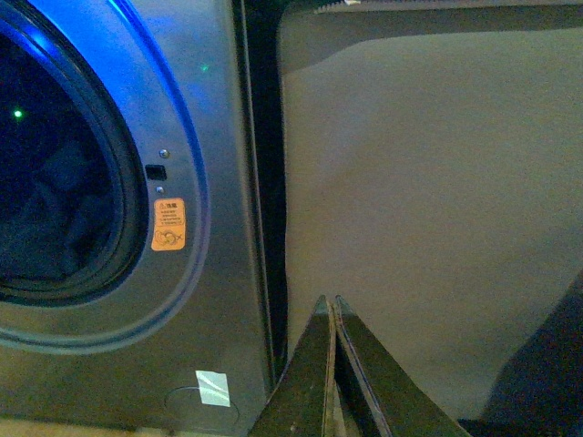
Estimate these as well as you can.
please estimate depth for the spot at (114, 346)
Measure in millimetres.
That's 465 millimetres.
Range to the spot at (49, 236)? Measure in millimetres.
It's 398 millimetres away.
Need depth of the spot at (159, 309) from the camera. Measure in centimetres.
Approximately 41.9 centimetres.
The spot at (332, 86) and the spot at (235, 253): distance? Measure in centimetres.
roughly 18.1 centimetres
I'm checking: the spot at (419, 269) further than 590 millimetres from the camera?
Nope.
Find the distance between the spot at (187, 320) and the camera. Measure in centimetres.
42.2 centimetres or so.
